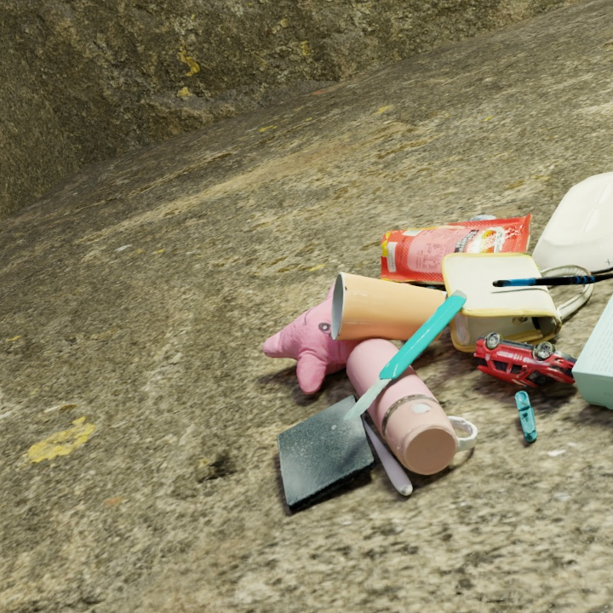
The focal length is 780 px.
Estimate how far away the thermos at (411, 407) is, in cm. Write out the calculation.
Opposite edges: (351, 351), (452, 463)
Real size across the view: about 15.5 cm
Size in pixels = sqrt((452 - 351)^2 + (463 - 351)^2) = 151 px
Depth = focal length * real size / size in pixels = 780 * 15.5 / 151 = 80.1 cm
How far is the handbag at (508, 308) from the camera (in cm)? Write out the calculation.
Opposite edges: (444, 286), (593, 286)
Real size across the view: about 17.4 cm
Size in pixels = 593 - 444 = 149 px
Depth = focal length * real size / size in pixels = 780 * 17.4 / 149 = 91.1 cm
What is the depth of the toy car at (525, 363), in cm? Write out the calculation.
Opposite edges: (473, 354), (572, 371)
Real size across the view: about 10.2 cm
Size in pixels = sqrt((572 - 473)^2 + (371 - 354)^2) = 100 px
Depth = focal length * real size / size in pixels = 780 * 10.2 / 100 = 79.6 cm
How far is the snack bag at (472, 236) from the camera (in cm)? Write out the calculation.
Opposite edges: (380, 261), (528, 242)
Real size across the view: about 20.7 cm
Size in pixels = sqrt((528 - 380)^2 + (261 - 242)^2) = 149 px
Depth = focal length * real size / size in pixels = 780 * 20.7 / 149 = 108.4 cm
